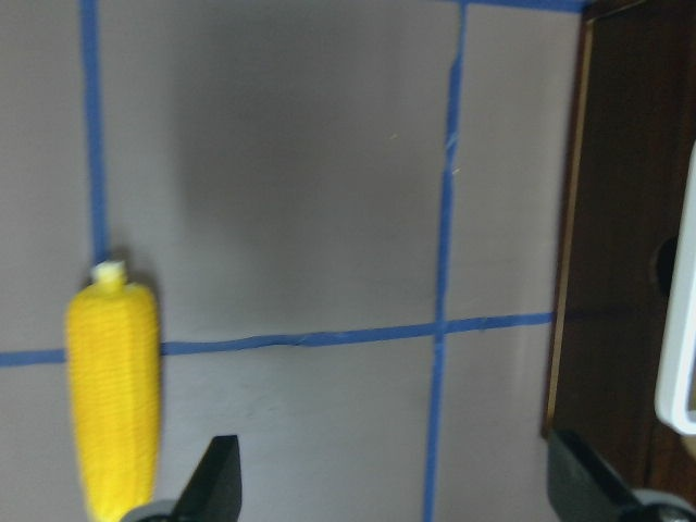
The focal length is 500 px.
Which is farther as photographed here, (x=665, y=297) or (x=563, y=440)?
(x=665, y=297)

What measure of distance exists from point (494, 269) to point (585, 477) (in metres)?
0.292

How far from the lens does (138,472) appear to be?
0.319 metres

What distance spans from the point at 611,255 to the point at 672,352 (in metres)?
0.107

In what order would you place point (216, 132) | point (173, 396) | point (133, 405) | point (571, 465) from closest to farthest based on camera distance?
point (571, 465)
point (133, 405)
point (216, 132)
point (173, 396)

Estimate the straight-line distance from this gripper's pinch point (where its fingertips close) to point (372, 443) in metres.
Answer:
0.260

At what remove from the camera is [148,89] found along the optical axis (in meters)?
0.316

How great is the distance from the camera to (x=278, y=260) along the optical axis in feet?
1.174

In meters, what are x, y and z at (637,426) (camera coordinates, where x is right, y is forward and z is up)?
(0.193, 0.339, -0.110)

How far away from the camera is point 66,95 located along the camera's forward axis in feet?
1.002

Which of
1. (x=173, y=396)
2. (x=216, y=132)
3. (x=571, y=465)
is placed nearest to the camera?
(x=571, y=465)

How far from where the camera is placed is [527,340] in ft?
1.391

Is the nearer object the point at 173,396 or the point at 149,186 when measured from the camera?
the point at 149,186

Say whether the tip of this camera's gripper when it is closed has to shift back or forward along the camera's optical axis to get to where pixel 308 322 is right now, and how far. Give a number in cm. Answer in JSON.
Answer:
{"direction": "forward", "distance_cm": 21.2}

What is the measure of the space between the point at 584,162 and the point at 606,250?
0.227 ft

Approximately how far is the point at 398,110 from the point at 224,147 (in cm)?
12.4

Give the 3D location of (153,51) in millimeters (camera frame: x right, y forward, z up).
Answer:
(-122, 313, 131)

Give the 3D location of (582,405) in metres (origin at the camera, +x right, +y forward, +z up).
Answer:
(0.180, 0.391, -0.110)

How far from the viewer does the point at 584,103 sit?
0.377m

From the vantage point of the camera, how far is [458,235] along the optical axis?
1.278 ft

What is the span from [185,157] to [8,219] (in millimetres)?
113

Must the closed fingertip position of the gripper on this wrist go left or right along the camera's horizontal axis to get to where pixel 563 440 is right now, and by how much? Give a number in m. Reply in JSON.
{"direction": "right", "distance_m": 0.045}

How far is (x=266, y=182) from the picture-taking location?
1.134ft

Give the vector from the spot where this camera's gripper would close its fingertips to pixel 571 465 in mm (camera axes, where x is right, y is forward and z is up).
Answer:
(44, -31, 5)

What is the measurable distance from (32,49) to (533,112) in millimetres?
340

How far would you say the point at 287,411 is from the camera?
0.381 meters

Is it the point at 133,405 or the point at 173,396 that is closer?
the point at 133,405
